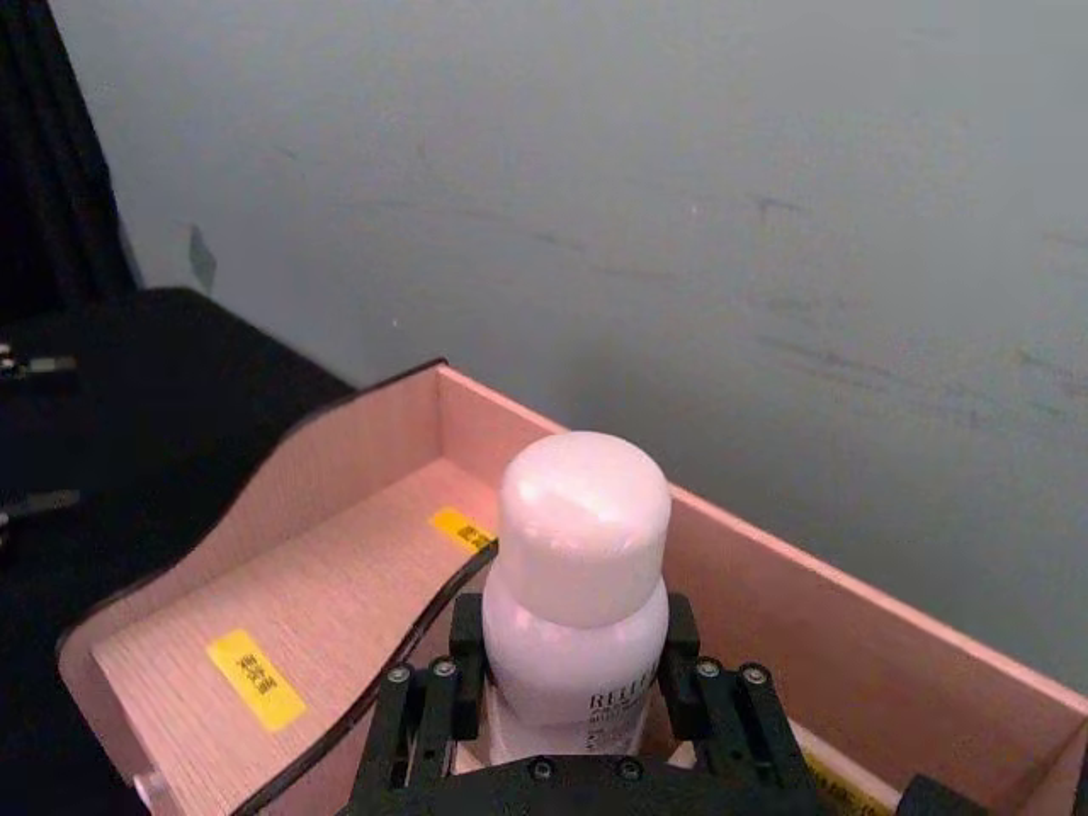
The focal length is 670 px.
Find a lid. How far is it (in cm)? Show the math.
Position in the image: (583, 500)
Edges: (577, 626), (590, 433)
Size in the image = sqrt((590 - 577)^2 + (626 - 433)^2) = 193 px
Physical size: about 3.8 cm
Distance from the camera = focal length * physical size / size in the image = 670 * 3.8 / 193 = 13.2 cm
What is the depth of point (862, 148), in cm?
24.6
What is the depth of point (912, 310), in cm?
25.7
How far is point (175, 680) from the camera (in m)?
0.238
